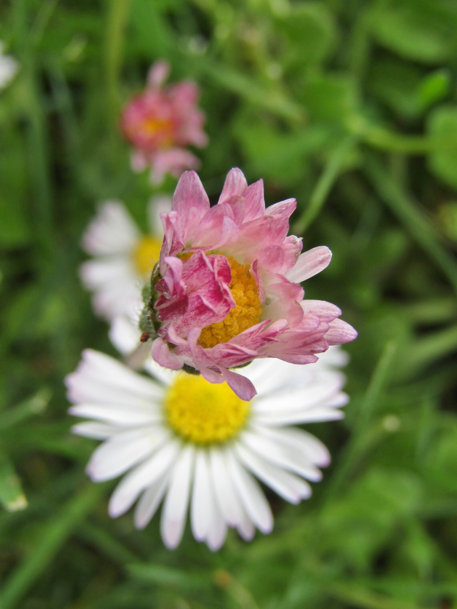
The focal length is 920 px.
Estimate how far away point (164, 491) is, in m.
0.080
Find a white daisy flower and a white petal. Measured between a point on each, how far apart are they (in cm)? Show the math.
White daisy flower: pixel (205, 441), depth ≈ 8.1 cm
White petal: pixel (177, 499), depth ≈ 7.8 cm
Offset in the image plane ≈ 0.5 cm
Depth offset = 8.1 - 7.8 = 0.3 cm
Straight-line distance = √(offset in the image plane² + depth offset²) = √(0.5² + 0.3²) = 0.6 cm
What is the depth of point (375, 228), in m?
0.114
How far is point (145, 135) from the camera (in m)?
0.101
